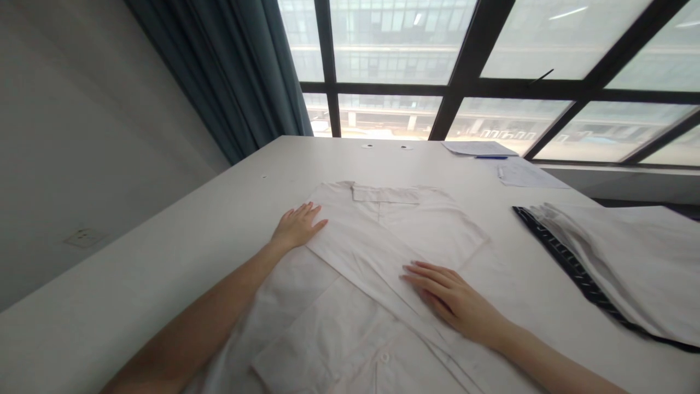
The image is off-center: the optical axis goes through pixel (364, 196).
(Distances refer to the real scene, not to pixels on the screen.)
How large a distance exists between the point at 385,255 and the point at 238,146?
4.650ft

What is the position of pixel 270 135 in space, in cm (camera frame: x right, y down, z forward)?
(-65.5, -56.6, 119.4)

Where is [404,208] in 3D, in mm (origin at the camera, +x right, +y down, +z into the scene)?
(108, 43, 463)

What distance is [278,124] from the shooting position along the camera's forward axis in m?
1.13

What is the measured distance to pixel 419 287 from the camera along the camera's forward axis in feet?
0.91

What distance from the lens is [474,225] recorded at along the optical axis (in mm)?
419

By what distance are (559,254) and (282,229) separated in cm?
56.9

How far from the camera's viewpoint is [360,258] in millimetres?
340

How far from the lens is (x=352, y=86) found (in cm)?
113.6

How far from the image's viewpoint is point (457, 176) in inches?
25.14

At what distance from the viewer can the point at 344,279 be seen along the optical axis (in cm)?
30.5

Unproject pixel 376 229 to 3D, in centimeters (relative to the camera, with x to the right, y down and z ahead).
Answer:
(3.0, 10.2, 40.5)

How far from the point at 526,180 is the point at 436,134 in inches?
34.29

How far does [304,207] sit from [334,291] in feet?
0.84

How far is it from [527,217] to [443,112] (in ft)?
3.65

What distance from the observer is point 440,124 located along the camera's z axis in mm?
1238

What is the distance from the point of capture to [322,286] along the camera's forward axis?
0.974ft
